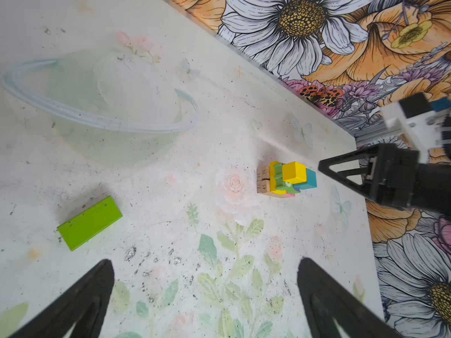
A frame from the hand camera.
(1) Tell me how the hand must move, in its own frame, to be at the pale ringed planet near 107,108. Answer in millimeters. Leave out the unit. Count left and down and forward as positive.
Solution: 148, -27, 235
